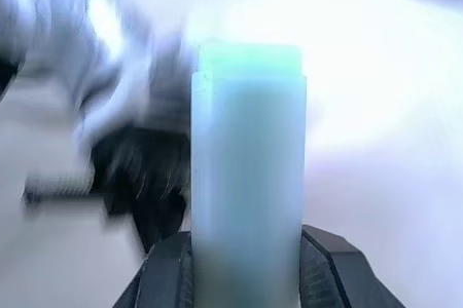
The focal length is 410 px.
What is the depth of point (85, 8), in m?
0.223
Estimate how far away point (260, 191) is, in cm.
8.5
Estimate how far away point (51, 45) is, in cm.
22.8
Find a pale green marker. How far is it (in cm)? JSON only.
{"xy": [247, 86], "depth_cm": 8.3}
